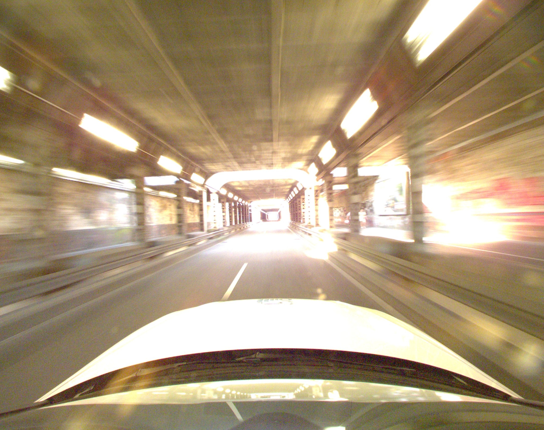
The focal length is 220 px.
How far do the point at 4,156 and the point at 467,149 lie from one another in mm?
19892

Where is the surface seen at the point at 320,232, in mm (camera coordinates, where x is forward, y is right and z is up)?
(10991, 2453, -880)

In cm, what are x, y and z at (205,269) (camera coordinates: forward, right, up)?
(684, -212, -170)

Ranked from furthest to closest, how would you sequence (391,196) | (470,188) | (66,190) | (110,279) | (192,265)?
(391,196) → (66,190) → (470,188) → (192,265) → (110,279)

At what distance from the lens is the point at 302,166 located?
1414 cm

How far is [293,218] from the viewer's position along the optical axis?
31.1m

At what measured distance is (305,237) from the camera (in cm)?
1388

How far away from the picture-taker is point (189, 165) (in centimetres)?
1189

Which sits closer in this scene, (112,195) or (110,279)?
(110,279)

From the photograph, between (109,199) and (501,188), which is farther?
(109,199)

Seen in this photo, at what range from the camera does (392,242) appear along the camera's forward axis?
517cm

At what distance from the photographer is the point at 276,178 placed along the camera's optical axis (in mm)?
18298

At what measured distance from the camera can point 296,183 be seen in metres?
20.9

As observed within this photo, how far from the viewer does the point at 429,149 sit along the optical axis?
4211 mm

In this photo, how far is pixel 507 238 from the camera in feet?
27.3

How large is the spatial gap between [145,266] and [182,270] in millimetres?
1260

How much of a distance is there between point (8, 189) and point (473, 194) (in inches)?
789

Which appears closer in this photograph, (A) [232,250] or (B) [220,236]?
(A) [232,250]

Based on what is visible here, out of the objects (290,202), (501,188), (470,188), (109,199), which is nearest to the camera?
(501,188)

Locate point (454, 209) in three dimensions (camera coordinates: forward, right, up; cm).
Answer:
(1086, 908, 25)

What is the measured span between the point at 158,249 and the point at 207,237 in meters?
5.73

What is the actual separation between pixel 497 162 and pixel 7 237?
2007cm

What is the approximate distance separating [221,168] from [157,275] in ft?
27.9
